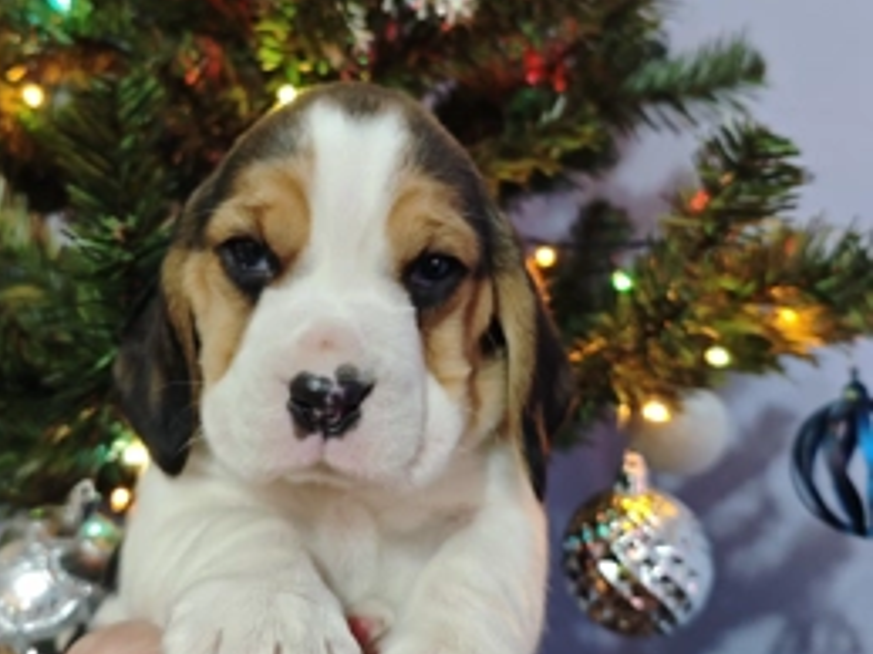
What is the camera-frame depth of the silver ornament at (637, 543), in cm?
43.0
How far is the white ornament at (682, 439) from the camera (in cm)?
62.0
